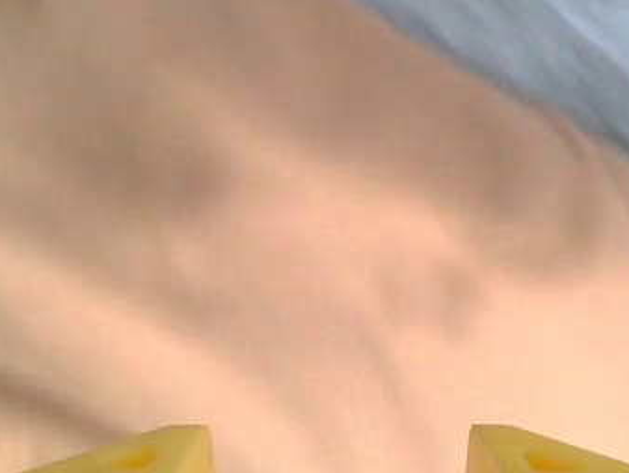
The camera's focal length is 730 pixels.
### left or right of the jaws: the tan cloth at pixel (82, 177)
Reply in plain English.
From what I can see, left.

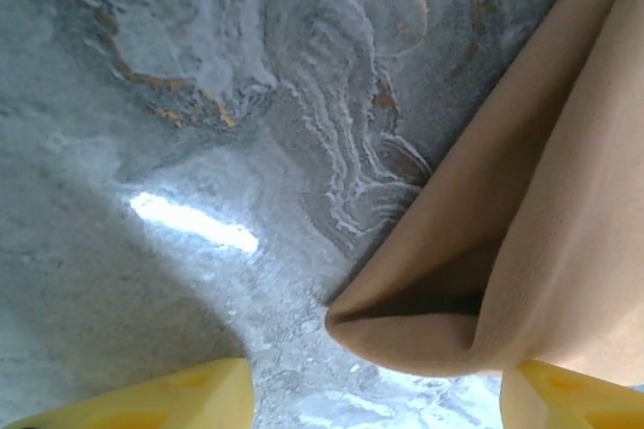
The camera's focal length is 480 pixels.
### left or right of the jaws: the tan cloth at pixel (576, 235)
Reply in plain English.
From what I can see, right.

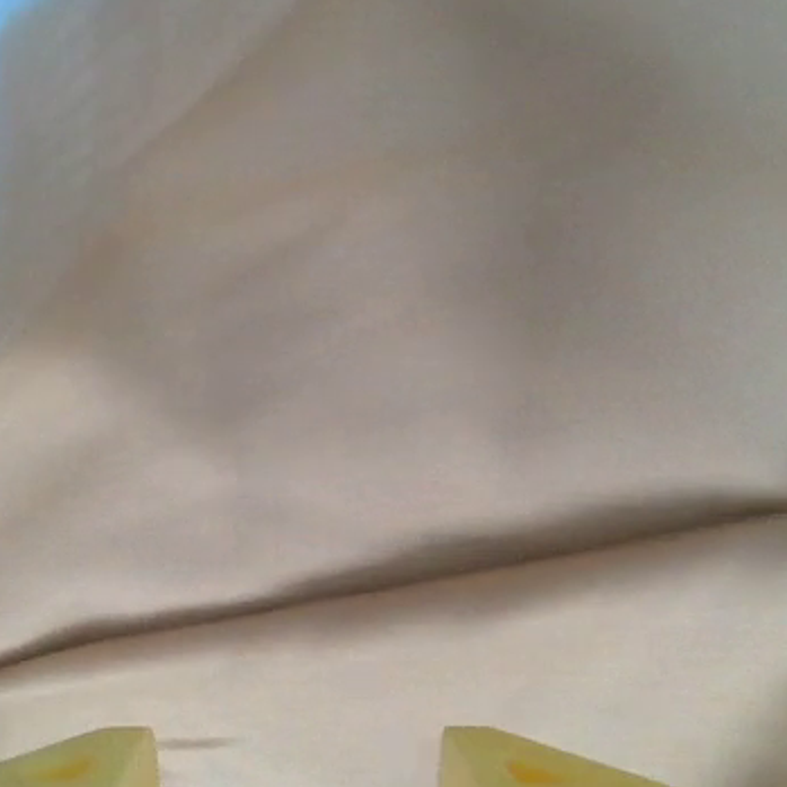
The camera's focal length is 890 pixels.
### left or right of the jaws: the tan cloth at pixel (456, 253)
Reply in plain English.
From what I can see, right.

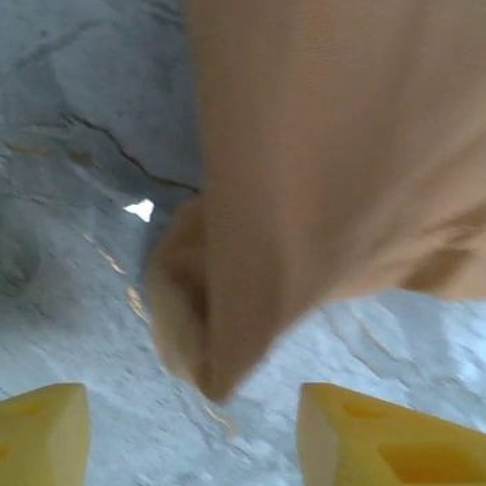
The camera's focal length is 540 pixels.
### left or right of the jaws: the cloth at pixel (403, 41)
Reply in plain English.
From what I can see, right.

